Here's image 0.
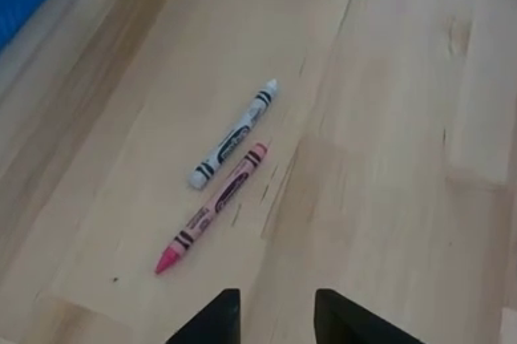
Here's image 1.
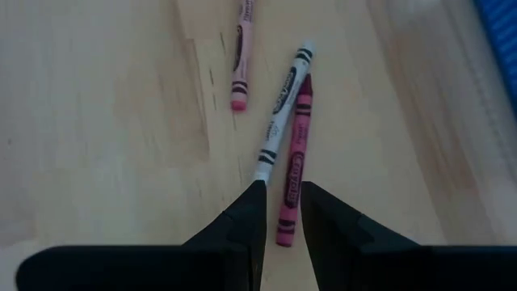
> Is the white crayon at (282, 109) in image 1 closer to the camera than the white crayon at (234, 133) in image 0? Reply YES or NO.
YES
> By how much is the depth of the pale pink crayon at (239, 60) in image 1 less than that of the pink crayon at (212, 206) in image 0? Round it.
9 centimetres
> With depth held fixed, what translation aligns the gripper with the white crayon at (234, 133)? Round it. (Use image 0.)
Left: 2 centimetres, up: 3 centimetres
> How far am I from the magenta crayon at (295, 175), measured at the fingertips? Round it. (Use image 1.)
About 3 centimetres
